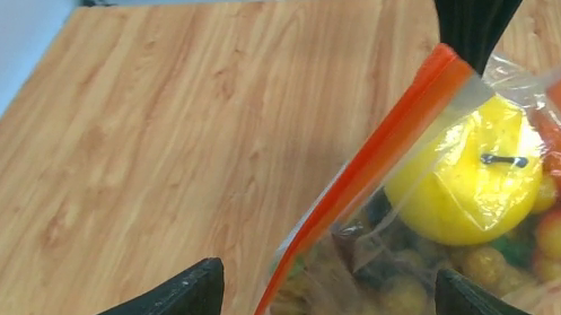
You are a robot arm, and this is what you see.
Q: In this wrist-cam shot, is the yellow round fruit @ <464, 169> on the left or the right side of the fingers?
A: right
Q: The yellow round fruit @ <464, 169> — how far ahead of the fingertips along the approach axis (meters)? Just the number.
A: 0.07
